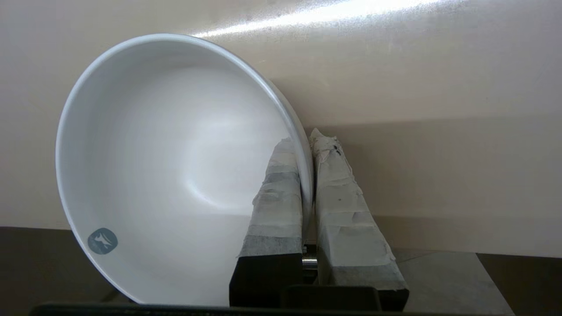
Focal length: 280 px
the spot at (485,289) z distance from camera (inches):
43.2
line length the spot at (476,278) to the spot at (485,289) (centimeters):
5.9
